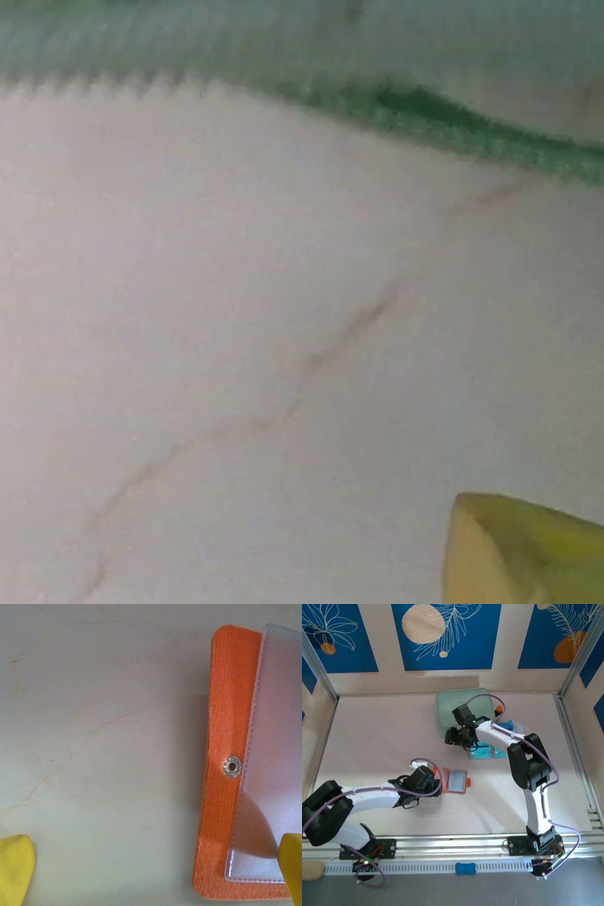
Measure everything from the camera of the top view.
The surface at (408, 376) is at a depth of 13.3 centimetres.
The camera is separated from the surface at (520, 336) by 12.8 centimetres.
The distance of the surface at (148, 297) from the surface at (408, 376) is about 3.9 centimetres.
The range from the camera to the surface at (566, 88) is 11.7 centimetres.
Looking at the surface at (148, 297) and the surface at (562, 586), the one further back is the surface at (148, 297).
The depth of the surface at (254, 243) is 13.5 centimetres.
